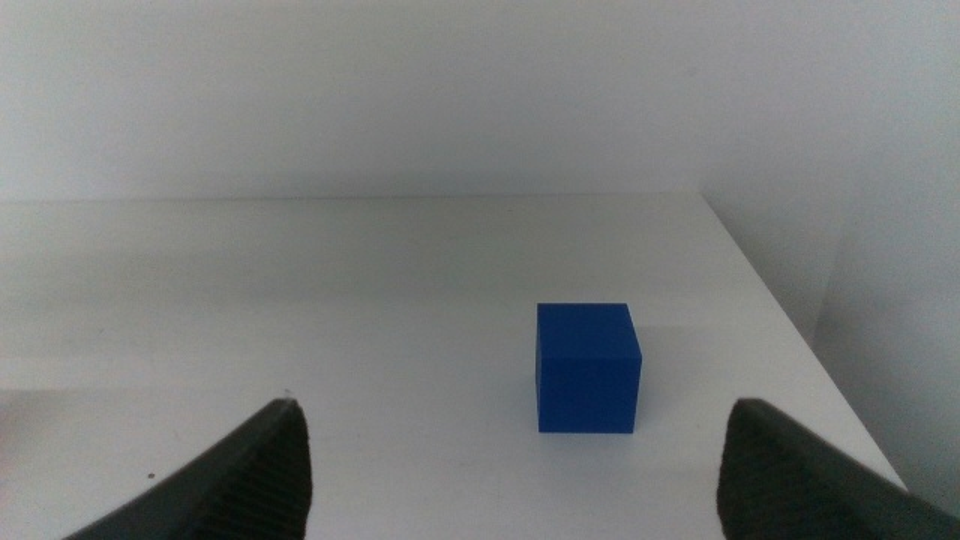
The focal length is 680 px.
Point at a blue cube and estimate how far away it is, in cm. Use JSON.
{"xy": [588, 347], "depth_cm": 33.4}
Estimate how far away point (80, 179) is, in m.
0.644
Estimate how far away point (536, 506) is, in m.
0.326
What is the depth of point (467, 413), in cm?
38.3
